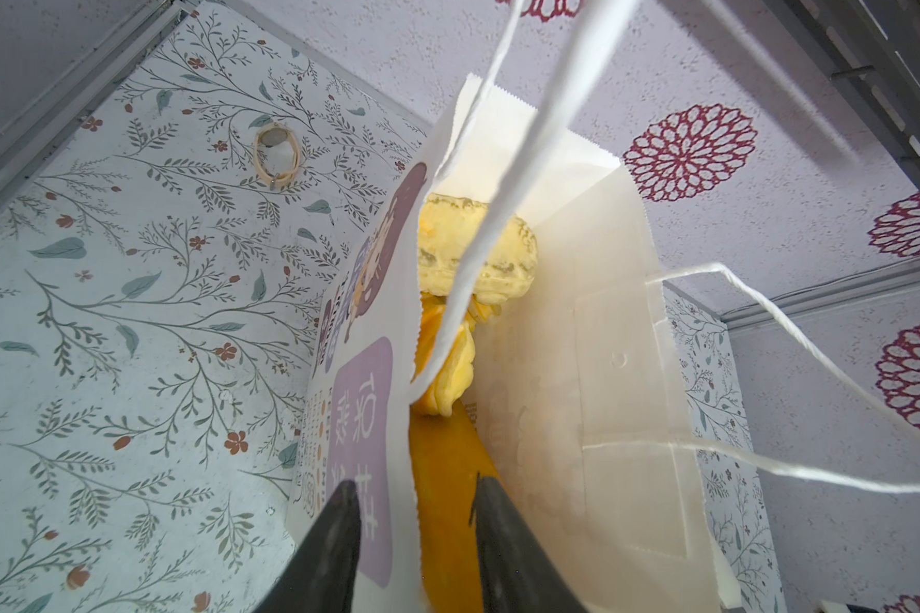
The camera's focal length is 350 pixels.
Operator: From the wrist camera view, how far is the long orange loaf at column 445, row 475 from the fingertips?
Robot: The gap between the jaw tips and the long orange loaf at column 445, row 475 is about 0.10 meters.
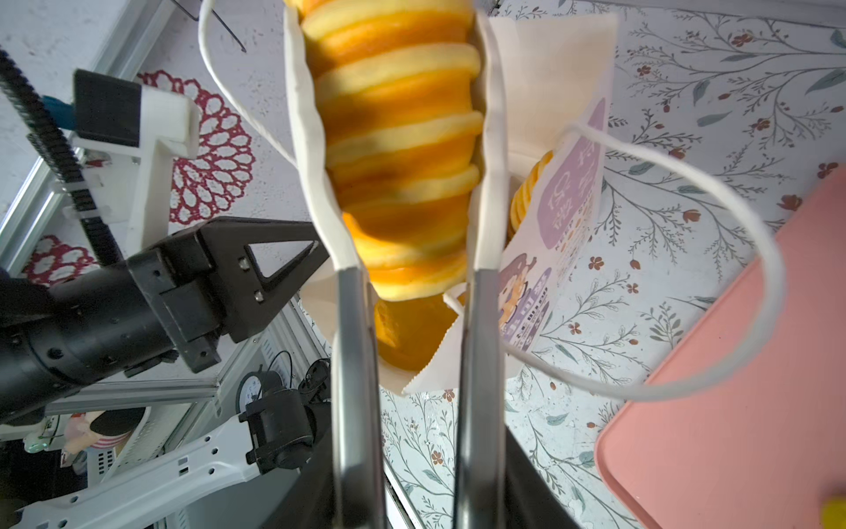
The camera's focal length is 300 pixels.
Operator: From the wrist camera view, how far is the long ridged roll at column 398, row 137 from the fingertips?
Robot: The gap between the jaw tips and the long ridged roll at column 398, row 137 is about 0.08 meters.
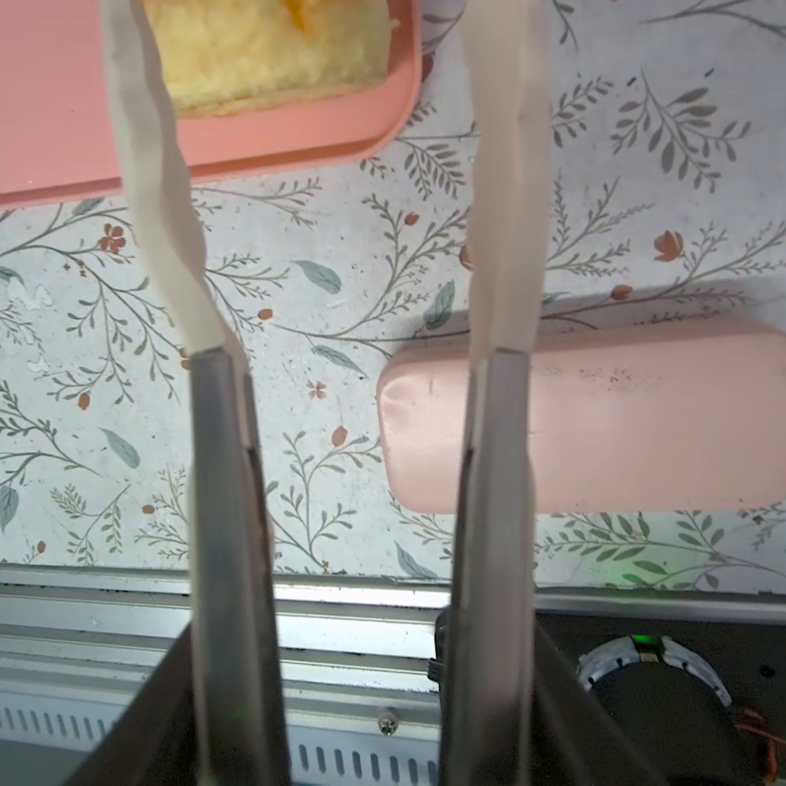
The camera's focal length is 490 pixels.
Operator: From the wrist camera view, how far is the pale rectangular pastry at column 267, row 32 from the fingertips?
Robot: The gap between the jaw tips and the pale rectangular pastry at column 267, row 32 is about 0.17 meters.
